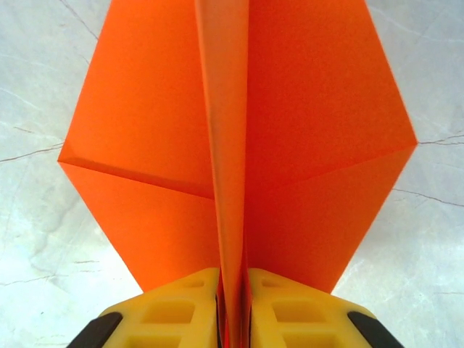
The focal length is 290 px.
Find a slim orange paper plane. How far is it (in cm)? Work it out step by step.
Position in the image: (307, 151)
Edges: (93, 57), (374, 218)
Size in pixels = sqrt((374 - 93)**2 + (218 - 57)**2) = 324 px
True size ~ 10.2 cm
Distance from the camera = focal length * true size / size in pixels = 290 * 10.2 / 324 = 9.1 cm
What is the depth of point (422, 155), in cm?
9.9
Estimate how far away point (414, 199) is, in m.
0.103
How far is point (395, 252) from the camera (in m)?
0.108
